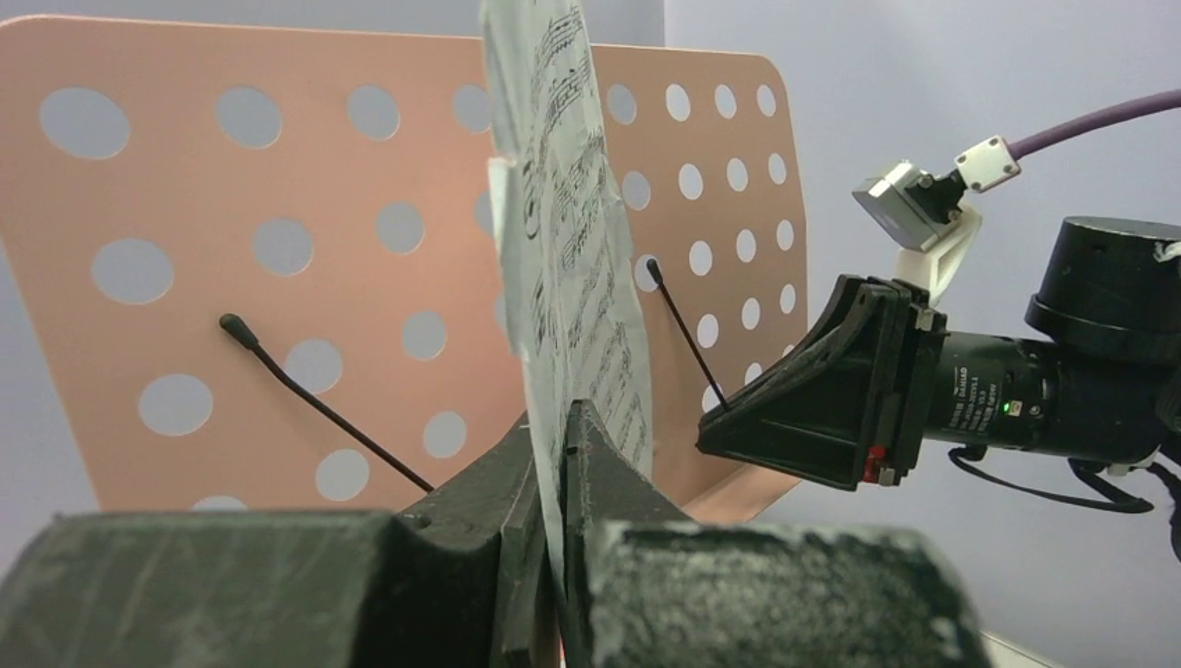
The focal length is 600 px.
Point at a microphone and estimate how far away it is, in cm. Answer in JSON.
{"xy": [231, 320], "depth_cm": 19.1}
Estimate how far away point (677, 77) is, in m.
0.318
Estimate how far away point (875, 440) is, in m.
0.289
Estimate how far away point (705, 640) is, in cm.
3.0
